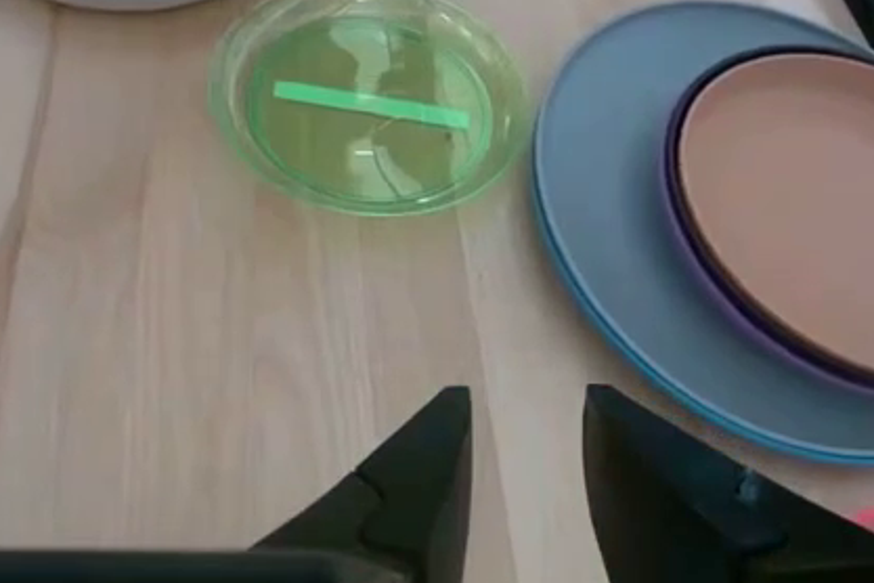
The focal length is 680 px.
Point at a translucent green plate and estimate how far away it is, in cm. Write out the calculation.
Location: (367, 101)
Endpoints: (210, 98), (527, 98)
Span in the image = 527 − 210 = 317 px
Physical span ≈ 16.2 cm
Depth = focal length × physical span ÷ span in the image = 680 × 16.2 ÷ 317 = 34.8 cm
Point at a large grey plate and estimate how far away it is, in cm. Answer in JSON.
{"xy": [638, 61], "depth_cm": 37.9}
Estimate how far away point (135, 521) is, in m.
0.24
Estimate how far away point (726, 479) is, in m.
0.07
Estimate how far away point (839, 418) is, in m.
0.29
